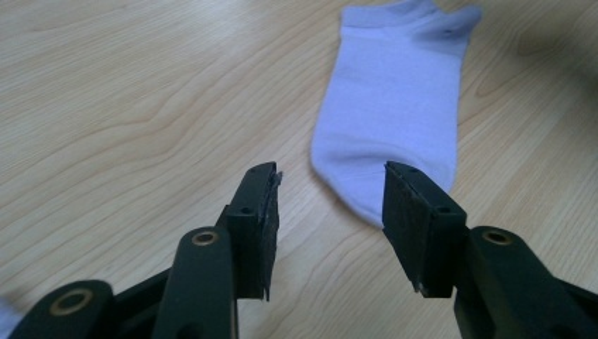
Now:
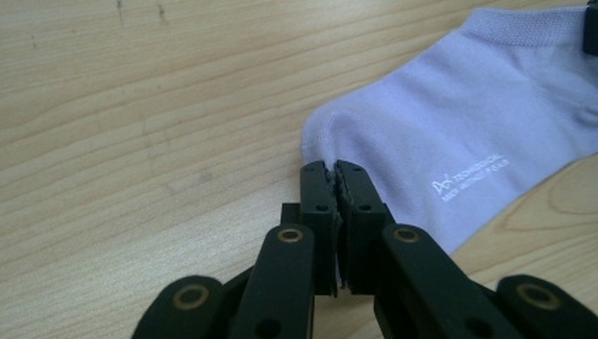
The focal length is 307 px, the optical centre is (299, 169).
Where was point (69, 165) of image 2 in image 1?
out of view
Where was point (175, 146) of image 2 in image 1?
out of view
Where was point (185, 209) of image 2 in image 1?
out of view
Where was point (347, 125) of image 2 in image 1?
moved
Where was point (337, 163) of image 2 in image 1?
on the gripper
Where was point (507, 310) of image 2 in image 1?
on the gripper
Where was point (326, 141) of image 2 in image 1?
moved
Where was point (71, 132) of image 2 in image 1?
out of view
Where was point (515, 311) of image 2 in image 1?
on the gripper
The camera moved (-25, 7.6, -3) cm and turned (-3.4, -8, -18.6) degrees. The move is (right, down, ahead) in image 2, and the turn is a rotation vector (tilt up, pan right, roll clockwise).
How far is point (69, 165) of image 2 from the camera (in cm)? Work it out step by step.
Same point in image 1: out of view, so can't triangulate
Estimated depth ≈ 13.1 cm
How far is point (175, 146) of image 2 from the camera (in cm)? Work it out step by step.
Same point in image 1: out of view, so can't triangulate
Estimated depth ≈ 13.8 cm
